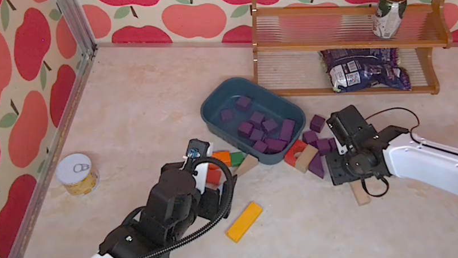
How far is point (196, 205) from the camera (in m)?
0.711
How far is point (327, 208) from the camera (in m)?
0.918
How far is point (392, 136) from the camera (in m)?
0.689
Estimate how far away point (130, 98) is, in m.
1.116
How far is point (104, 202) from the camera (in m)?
0.924
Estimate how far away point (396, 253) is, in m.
0.855
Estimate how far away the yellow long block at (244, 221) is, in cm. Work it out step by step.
Endpoints: (228, 237), (261, 205)
True size ≈ 9.5 cm
Size in the image = √((261 − 228)² + (237 − 205)²) = 46 px
Focal length ≈ 410 px
Depth = focal length × true size ÷ size in the image = 410 × 9.5 ÷ 46 = 84.7 cm
